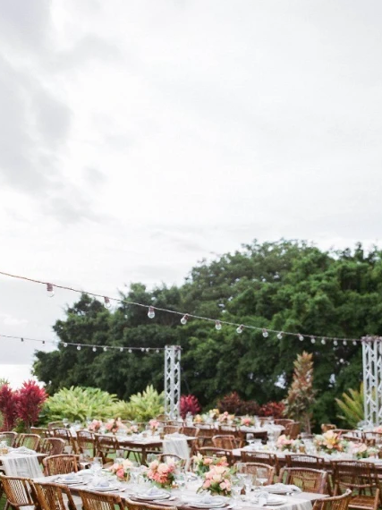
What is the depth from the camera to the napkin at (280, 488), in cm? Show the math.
Opposite edges: (263, 487), (300, 491)
Physical size across the view ≈ 29.2 cm
Apparent size = √((300 - 263)² + (491 - 487)²) = 37 px
Focal length ≈ 630 px
Distance = focal length · physical size / apparent size = 630 · 29.2 / 37 = 497.2 cm
